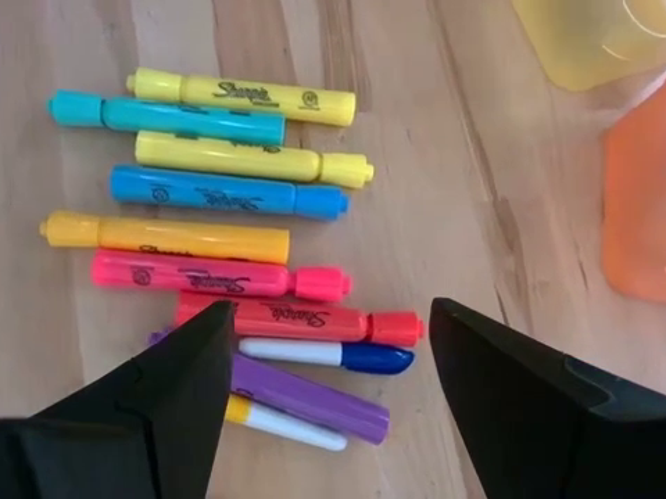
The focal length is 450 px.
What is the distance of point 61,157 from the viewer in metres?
0.228

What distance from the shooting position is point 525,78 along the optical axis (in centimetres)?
29.3

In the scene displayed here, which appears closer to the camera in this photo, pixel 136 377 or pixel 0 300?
pixel 136 377

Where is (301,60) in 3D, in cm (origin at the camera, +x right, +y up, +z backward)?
(-1.9, 11.2, -26.6)

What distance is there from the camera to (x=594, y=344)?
0.266 meters

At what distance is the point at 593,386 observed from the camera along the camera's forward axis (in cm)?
6.8

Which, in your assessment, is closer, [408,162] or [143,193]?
[143,193]

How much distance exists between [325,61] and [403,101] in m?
0.052

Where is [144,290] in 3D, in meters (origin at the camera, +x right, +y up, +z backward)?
(-0.096, -0.021, -0.224)

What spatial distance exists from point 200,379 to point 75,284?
0.177 metres

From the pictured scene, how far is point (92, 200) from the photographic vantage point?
227 millimetres

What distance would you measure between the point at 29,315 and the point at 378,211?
18.8cm

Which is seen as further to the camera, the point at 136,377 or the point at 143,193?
the point at 143,193

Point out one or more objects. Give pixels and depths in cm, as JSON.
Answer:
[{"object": "blue-capped white pen", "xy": [329, 356], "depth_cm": 22.4}, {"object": "red marker", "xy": [301, 319], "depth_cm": 21.9}]

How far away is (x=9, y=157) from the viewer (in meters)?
0.223

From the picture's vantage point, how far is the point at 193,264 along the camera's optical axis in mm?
217

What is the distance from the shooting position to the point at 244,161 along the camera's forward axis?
9.06 inches

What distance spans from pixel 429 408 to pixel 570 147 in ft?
0.596
